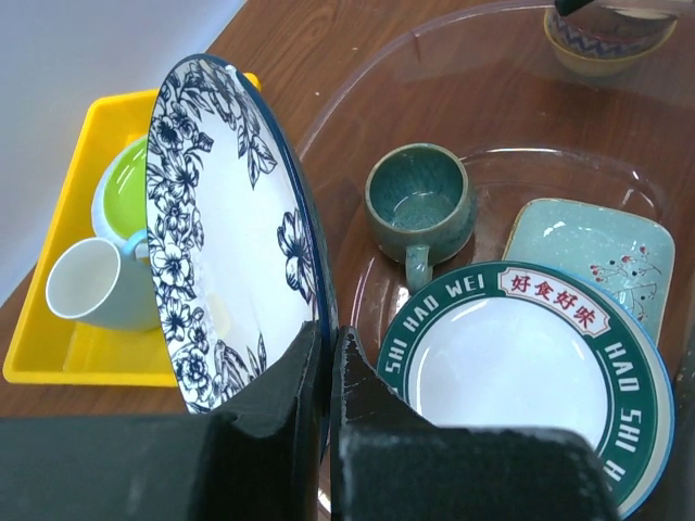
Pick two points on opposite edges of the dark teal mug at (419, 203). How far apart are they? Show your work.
Real size ≈ 11.3 cm
Opposite edges: (385, 155), (455, 254)
Size in pixels = √((455 − 385)² + (254 − 155)²) = 121 px
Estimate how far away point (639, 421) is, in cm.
28.8
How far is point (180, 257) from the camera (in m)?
0.259
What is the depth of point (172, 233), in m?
0.258
